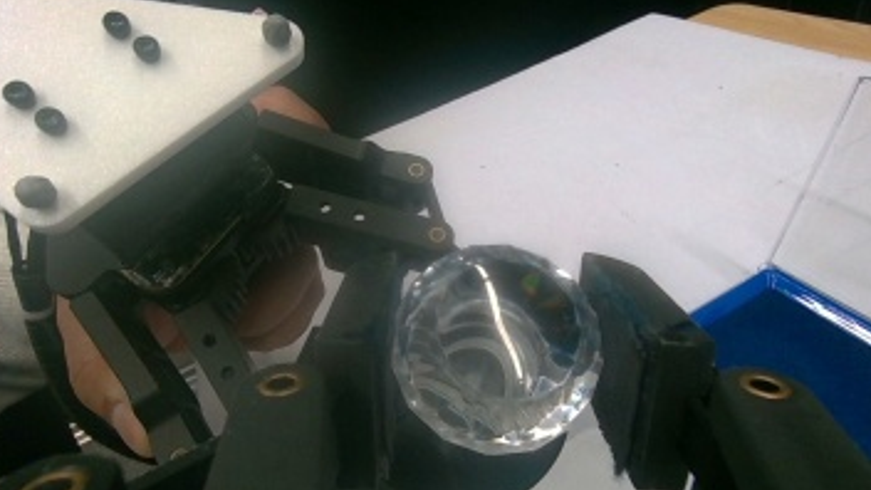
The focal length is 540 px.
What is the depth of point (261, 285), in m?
0.177
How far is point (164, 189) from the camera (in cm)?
13.1
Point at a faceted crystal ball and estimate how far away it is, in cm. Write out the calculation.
Pixel: (496, 342)
Opposite edges: (497, 246), (497, 454)
Apparent size = 454 - 246 = 208 px
Real size ≈ 3.4 cm
Distance = focal length * real size / apparent size = 540 * 3.4 / 208 = 8.8 cm
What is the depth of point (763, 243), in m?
0.275
